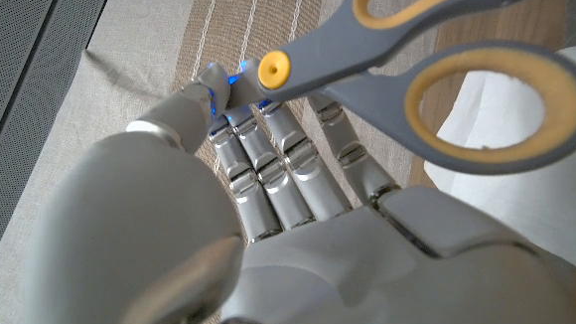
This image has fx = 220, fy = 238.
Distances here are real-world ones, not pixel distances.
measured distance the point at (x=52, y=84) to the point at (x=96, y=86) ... 882 millimetres.
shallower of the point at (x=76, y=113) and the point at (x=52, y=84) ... The point at (x=76, y=113).
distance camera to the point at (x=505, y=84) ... 244 millimetres.
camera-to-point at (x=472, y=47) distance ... 83 millimetres.
